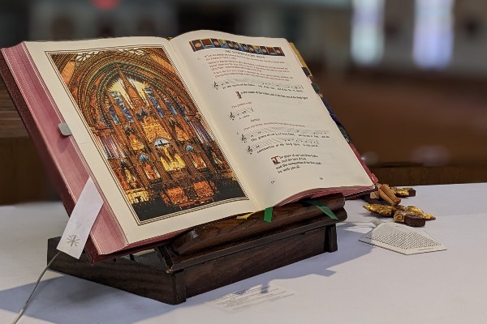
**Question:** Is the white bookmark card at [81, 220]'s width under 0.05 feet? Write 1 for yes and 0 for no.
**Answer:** 0

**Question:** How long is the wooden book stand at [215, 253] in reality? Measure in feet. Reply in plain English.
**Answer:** Looks like 1.2 feet.

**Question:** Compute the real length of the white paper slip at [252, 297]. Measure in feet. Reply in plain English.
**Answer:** Best guess, 0.3 feet.

